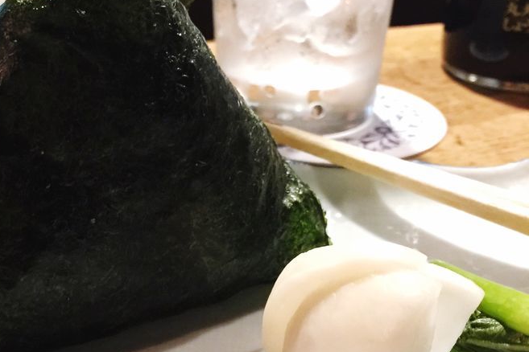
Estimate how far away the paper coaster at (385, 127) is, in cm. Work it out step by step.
Opposite edges: (281, 148), (447, 131)
Actual size ~ 5.8 cm
Size in the image = sqrt((447 - 281)**2 + (148 - 131)**2) = 167 px
Focal length ~ 890 px
Depth = focal length * actual size / size in the image = 890 * 5.8 / 167 = 30.9 cm
